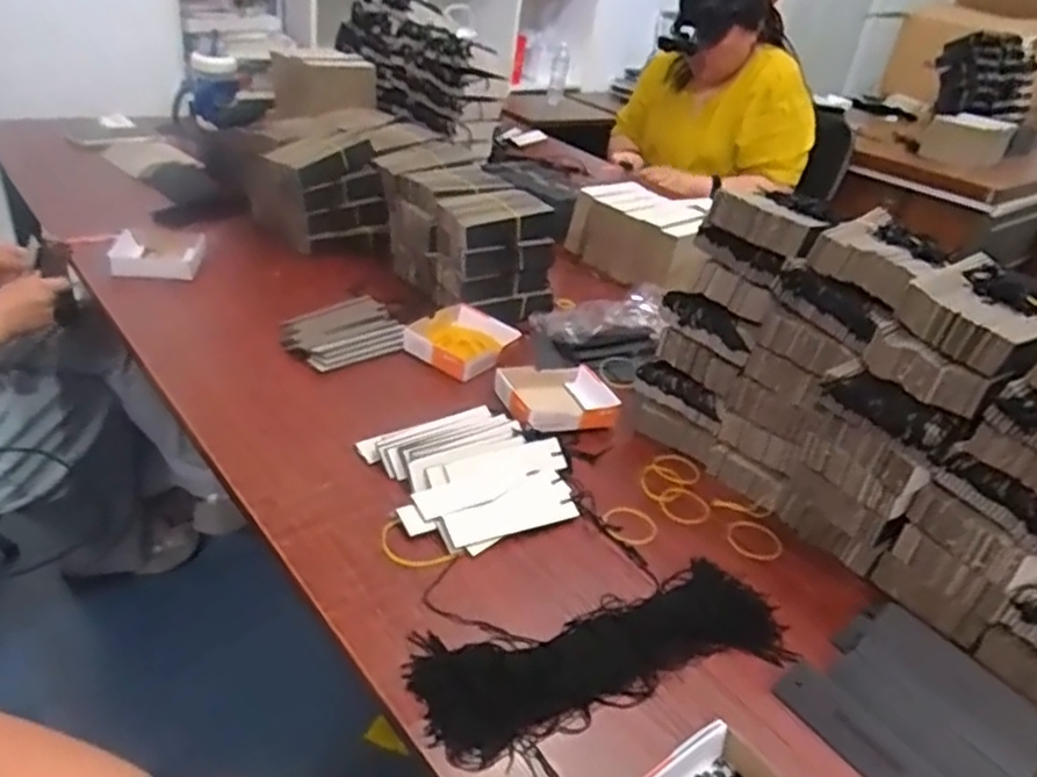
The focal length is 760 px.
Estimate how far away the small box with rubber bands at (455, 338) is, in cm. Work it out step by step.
Edge pixels: (410, 323), (494, 365)
Real size ≈ 11.5 cm
Size in the image = √((494 - 410)² + (365 - 323)²) = 94 px
Distance from the camera = focal length · real size / size in the image = 760 · 11.5 / 94 = 93.0 cm
